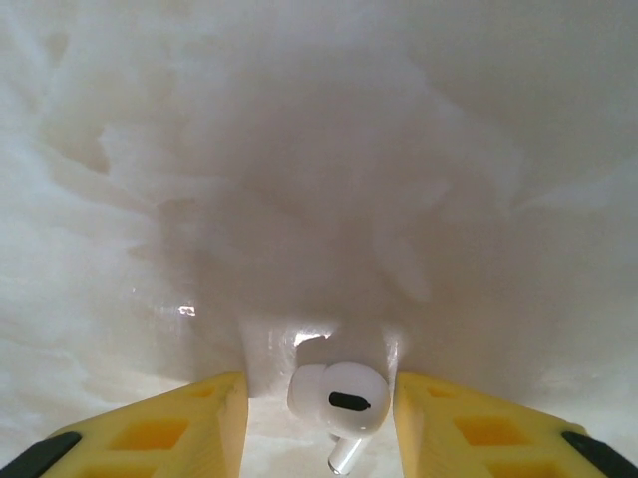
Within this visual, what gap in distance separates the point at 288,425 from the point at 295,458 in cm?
1.2

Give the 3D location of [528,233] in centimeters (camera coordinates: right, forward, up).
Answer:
(4.1, 7.6, 0.2)

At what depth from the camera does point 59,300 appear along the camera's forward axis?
0.090 meters

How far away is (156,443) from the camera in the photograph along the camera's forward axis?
70mm

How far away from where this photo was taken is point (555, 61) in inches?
2.55

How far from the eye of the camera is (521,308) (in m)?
0.082

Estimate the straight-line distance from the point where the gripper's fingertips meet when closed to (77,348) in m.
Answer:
0.060

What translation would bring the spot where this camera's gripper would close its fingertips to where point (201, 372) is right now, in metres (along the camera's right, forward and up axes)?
(-0.029, 0.001, 0.004)

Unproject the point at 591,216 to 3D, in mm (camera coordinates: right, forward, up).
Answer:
(52, 74, 5)

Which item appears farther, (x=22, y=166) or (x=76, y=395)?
(x=76, y=395)

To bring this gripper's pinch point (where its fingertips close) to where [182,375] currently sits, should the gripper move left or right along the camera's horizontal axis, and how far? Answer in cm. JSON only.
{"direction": "left", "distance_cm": 3.4}

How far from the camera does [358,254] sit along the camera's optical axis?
0.080 meters

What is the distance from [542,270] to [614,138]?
2.7cm

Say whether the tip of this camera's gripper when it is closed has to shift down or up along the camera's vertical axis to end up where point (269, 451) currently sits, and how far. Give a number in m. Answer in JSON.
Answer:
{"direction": "down", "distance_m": 0.020}

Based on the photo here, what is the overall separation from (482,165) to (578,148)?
0.017 meters

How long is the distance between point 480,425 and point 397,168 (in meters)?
0.049

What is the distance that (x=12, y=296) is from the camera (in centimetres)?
9.0

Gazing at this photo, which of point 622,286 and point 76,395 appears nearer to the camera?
point 622,286

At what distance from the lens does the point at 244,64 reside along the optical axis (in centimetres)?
6.8

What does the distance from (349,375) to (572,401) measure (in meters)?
0.054

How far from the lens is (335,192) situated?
2.98 inches

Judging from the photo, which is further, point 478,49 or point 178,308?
point 178,308

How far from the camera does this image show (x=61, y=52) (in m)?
0.070

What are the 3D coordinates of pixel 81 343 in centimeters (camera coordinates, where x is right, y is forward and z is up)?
(-5.8, 9.4, -2.4)

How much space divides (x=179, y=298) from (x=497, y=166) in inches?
2.79
